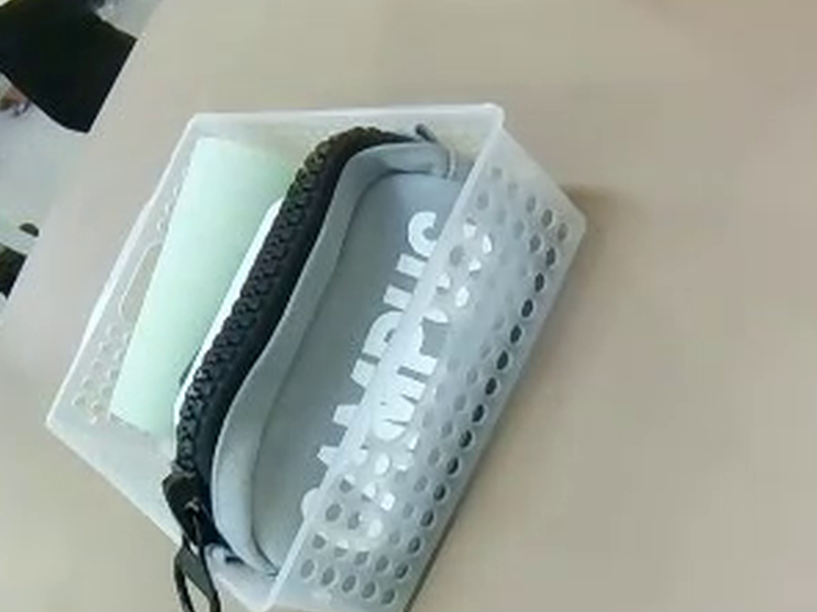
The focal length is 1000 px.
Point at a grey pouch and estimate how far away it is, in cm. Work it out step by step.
Position in the image: (269, 387)
Edges: (178, 593), (397, 135)
Size in the image = √((397 - 178)² + (593 - 135)²) = 508 px
Real size ≈ 21.2 cm
Distance from the camera = focal length · real size / size in the image = 1000 · 21.2 / 508 = 41.7 cm
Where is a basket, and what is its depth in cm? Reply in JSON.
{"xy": [404, 442], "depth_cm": 37.9}
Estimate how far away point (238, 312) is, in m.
0.394
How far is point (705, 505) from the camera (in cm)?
31.4
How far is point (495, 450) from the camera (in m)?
0.402
